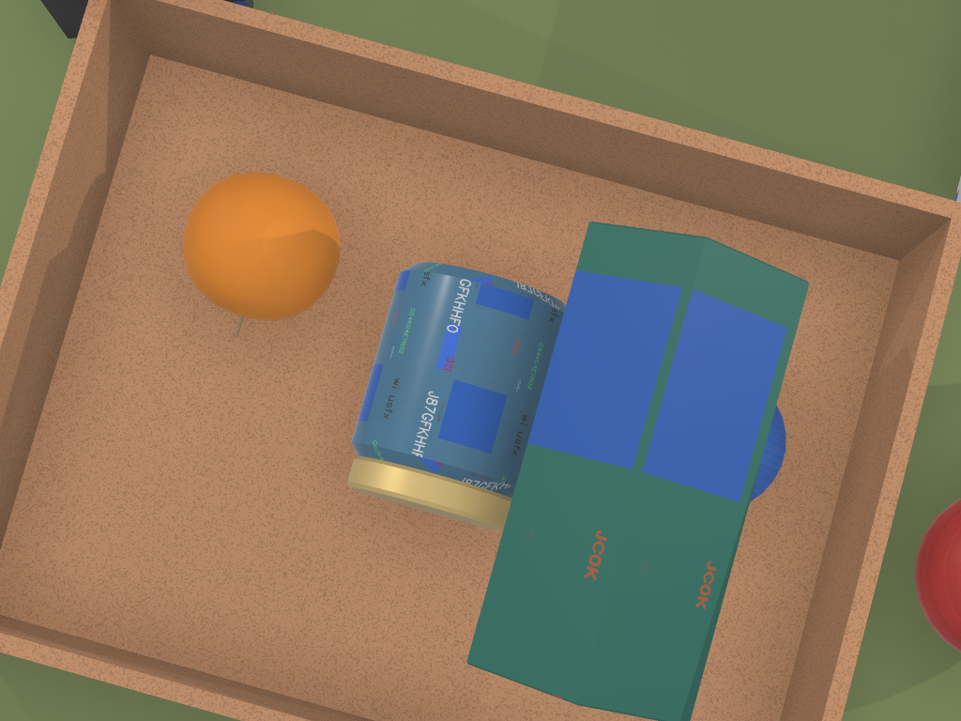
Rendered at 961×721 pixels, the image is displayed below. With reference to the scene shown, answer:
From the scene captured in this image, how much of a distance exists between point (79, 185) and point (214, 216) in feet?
0.213

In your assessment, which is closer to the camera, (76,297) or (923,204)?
(923,204)

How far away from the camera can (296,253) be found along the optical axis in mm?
994

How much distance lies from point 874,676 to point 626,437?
0.218 m

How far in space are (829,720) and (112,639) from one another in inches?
13.69

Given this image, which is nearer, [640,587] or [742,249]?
[640,587]

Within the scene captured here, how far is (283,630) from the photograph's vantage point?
1042 mm

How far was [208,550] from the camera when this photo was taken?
41.19 inches

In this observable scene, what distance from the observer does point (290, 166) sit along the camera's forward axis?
42.03 inches

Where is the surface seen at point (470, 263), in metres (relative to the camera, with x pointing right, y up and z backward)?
(-0.005, 0.048, -1.062)

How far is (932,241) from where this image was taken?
3.217 feet

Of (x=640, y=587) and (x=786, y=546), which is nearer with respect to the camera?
(x=640, y=587)

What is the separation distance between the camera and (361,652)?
104.1 cm

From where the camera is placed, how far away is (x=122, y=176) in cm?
106.7

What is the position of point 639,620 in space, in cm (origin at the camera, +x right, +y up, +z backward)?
(6.7, -11.0, -91.6)

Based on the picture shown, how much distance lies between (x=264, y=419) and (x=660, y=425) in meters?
0.232

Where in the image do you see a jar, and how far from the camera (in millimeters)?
(454, 392), 969 millimeters

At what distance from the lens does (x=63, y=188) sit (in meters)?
0.972
